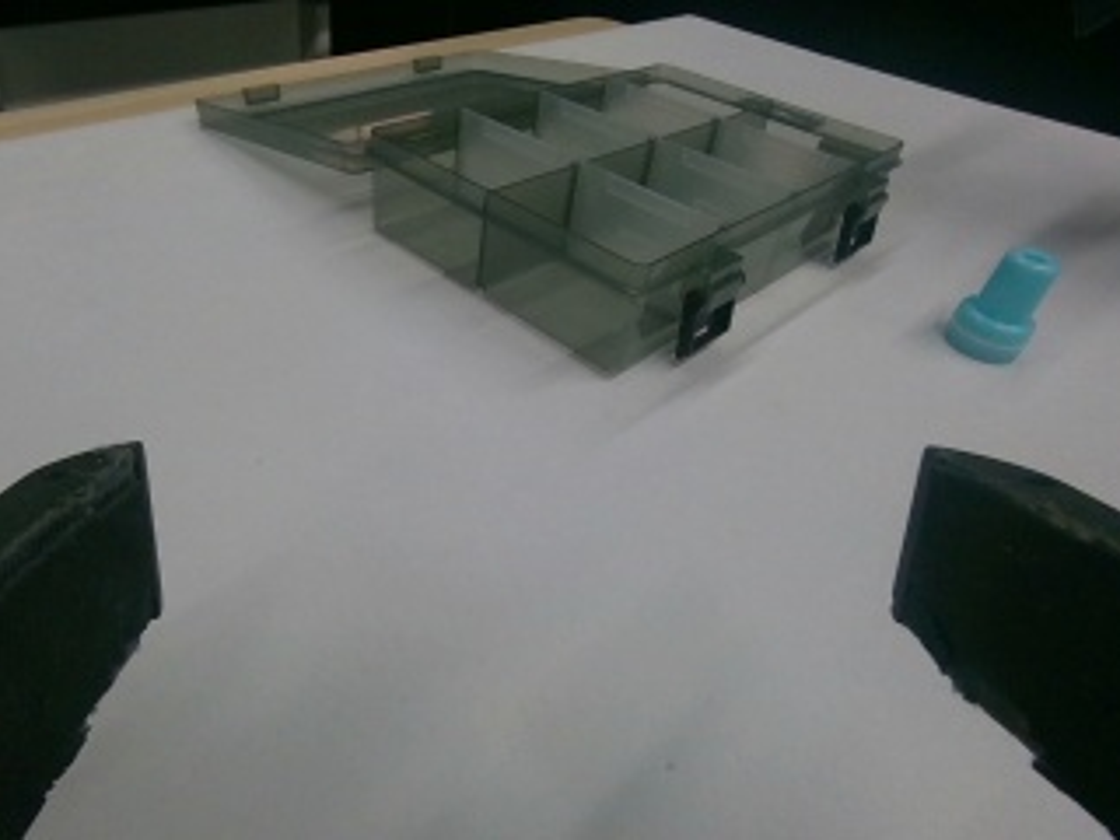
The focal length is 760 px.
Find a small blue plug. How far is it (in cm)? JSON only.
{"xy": [992, 327], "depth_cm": 27.2}
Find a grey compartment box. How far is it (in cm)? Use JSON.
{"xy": [614, 197], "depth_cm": 27.4}
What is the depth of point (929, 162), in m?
0.43
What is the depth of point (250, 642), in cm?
16.8
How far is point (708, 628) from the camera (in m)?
0.18
